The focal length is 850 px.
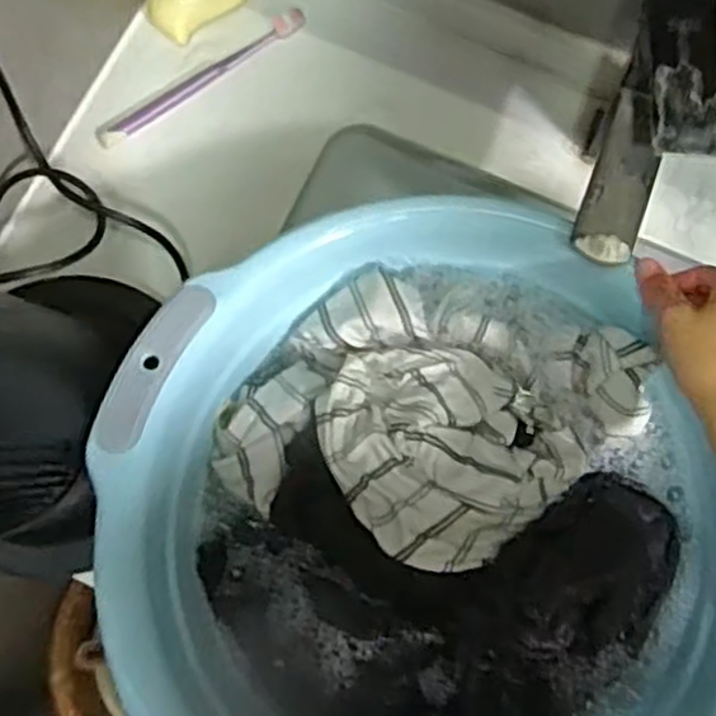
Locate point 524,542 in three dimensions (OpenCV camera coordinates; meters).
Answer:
(0.104, 0.112, 0.535)

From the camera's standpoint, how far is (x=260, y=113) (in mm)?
683

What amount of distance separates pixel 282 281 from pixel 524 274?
167 millimetres

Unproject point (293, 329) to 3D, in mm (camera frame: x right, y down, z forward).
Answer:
(-42, -21, 583)

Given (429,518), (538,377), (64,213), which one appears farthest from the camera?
(64,213)

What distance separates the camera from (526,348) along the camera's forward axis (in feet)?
1.882

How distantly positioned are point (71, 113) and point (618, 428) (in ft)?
1.616

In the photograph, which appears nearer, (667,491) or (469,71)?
(667,491)

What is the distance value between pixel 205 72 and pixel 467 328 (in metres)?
0.322

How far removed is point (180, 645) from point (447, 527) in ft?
0.525

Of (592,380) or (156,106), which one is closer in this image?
(592,380)

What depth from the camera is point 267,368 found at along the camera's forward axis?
584mm

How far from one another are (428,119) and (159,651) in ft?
1.395

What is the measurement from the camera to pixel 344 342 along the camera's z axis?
0.566 m

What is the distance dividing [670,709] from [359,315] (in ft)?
0.980

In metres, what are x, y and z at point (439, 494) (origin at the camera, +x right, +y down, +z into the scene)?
(0.051, 0.080, 0.523)

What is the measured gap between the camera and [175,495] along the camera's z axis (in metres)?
0.539

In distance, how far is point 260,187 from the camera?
683mm

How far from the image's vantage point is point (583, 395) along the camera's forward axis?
56.4 cm

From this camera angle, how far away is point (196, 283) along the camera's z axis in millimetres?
534

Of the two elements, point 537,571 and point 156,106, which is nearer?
point 537,571

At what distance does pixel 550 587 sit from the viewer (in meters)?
0.530

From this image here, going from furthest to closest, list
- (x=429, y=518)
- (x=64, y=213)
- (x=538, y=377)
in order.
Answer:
1. (x=64, y=213)
2. (x=538, y=377)
3. (x=429, y=518)
